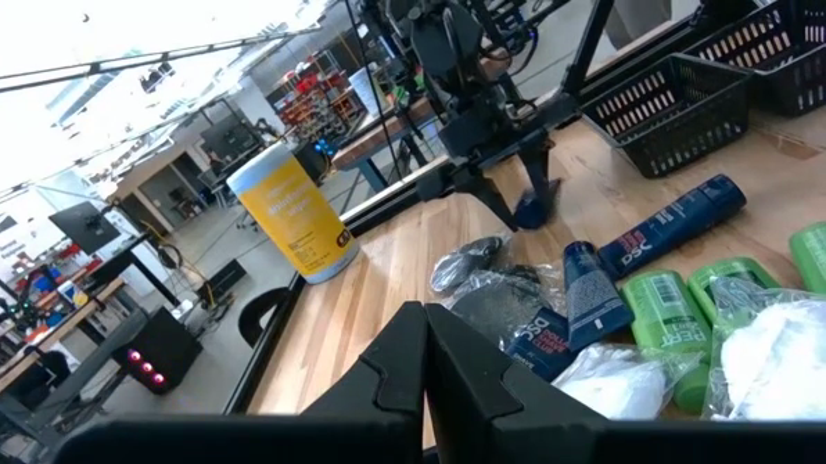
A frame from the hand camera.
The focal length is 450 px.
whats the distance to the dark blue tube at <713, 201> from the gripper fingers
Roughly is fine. 314 mm.
